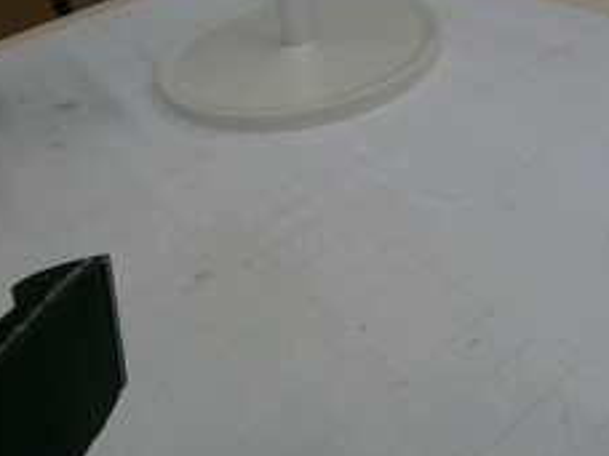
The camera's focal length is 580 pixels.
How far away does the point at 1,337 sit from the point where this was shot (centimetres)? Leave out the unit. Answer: 6.9
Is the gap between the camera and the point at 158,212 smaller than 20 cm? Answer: nope
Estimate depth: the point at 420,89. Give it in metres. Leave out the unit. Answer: 0.370
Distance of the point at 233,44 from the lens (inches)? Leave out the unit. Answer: 17.7
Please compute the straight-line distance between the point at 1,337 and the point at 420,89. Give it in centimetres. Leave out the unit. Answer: 33.5
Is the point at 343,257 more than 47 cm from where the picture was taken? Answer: nope
